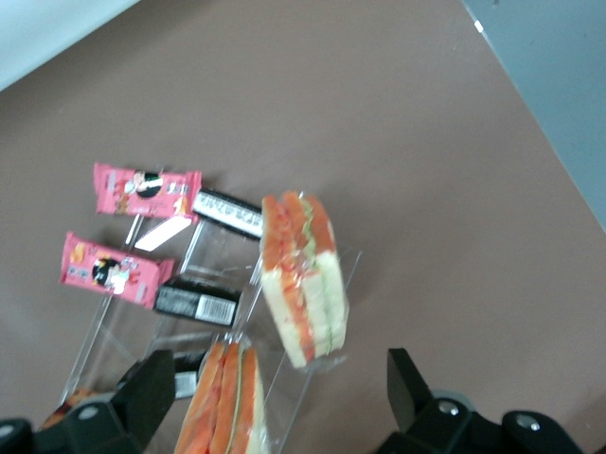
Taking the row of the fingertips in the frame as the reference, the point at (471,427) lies below it.
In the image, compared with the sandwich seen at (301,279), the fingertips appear lower.
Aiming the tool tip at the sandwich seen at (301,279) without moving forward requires 6 millimetres right and 12 millimetres up.
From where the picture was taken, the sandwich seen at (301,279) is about 226 millimetres away.
